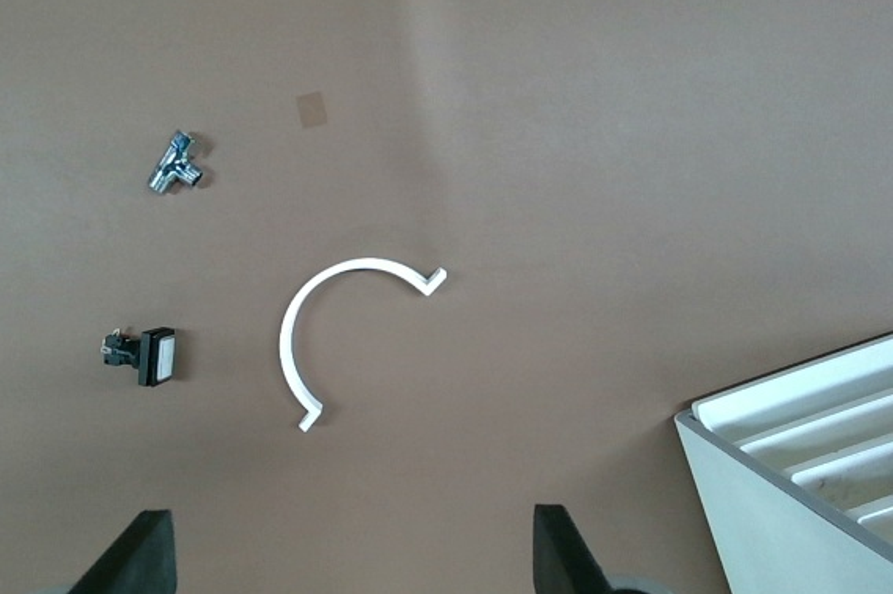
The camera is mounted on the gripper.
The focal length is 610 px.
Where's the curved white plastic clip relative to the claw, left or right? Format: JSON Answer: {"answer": "right"}
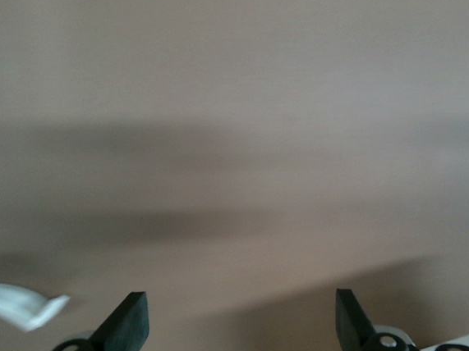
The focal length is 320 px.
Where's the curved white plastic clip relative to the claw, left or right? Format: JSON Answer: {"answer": "left"}
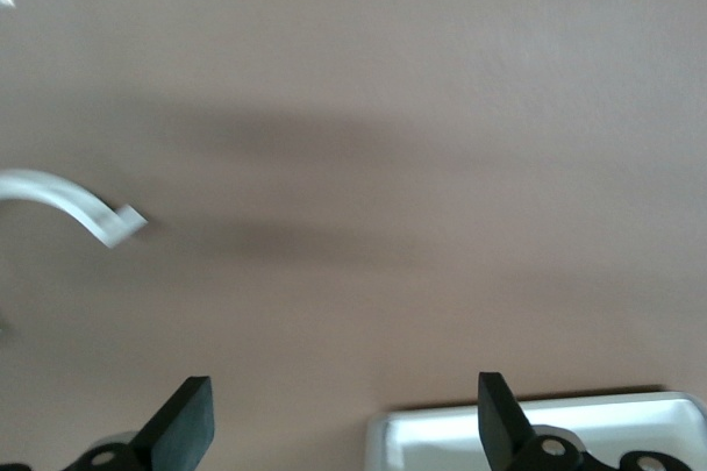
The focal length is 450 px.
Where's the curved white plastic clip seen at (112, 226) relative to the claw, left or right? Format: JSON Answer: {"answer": "left"}
